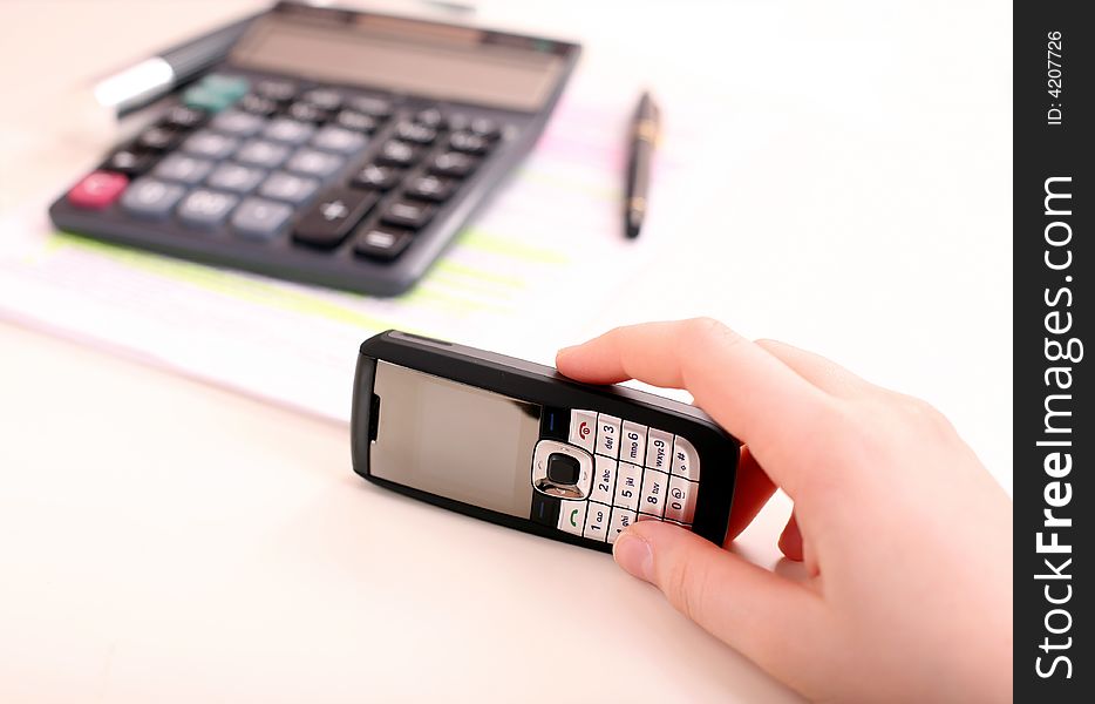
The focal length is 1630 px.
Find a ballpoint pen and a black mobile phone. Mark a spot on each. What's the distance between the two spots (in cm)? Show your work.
Ballpoint pen: pixel (639, 164), depth ≈ 62.0 cm
Black mobile phone: pixel (534, 444), depth ≈ 46.8 cm
Gap across the image ≈ 10.5 cm
Depth gap = 62.0 - 46.8 = 15.2 cm
Total distance = sqrt(gap across the image^2 + depth gap^2) = sqrt(10.5^2 + 15.2^2) = 18.5 cm
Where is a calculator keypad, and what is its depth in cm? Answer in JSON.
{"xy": [293, 167], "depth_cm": 59.5}
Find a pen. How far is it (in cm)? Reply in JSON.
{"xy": [167, 69], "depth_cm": 65.9}
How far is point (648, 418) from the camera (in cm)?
45.8
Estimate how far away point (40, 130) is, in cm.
65.4
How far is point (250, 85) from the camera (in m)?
0.65
